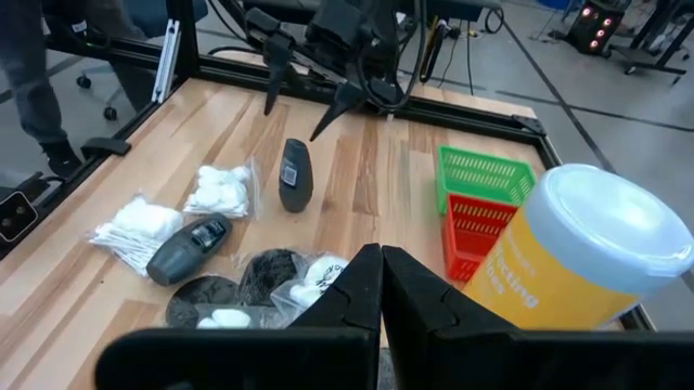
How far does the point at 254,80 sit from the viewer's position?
0.708 m

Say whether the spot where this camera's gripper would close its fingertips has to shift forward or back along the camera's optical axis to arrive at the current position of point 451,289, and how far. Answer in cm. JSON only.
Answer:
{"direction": "back", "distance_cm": 3.5}

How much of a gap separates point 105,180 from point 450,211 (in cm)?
46.4

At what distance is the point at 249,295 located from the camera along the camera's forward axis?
36.9 centimetres

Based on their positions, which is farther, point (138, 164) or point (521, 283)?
point (138, 164)

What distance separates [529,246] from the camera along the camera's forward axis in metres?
0.264

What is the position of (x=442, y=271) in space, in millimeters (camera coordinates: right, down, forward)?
(123, 96, 458)

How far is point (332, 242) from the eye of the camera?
462 millimetres

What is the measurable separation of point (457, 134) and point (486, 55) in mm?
3696

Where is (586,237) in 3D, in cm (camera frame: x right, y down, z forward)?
(15.6, 2.6, 22.9)

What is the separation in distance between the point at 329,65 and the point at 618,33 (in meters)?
5.773

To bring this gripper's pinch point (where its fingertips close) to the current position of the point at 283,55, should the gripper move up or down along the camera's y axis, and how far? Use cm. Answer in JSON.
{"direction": "up", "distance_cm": 17.3}

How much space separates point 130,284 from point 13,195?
0.156m

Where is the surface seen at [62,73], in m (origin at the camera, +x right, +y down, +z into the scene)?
(-1.751, -0.762, 2.134)

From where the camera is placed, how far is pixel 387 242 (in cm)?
47.8

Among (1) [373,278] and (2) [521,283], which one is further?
(2) [521,283]

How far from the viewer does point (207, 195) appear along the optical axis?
1.476 feet

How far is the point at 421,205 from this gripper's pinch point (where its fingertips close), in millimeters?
446

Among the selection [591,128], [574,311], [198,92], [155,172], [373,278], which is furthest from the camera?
[591,128]

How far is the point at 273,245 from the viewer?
442mm

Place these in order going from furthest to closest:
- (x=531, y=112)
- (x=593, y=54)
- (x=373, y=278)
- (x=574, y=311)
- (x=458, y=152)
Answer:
1. (x=593, y=54)
2. (x=531, y=112)
3. (x=458, y=152)
4. (x=574, y=311)
5. (x=373, y=278)

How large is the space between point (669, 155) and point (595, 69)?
1.796 meters

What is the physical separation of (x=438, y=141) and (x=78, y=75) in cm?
242.6

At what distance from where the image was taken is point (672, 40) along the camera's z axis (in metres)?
4.152

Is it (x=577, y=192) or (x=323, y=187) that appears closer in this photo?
(x=577, y=192)

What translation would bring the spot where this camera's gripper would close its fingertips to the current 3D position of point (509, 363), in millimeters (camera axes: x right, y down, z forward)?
(6, -1, -72)

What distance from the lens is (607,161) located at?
8.638 ft
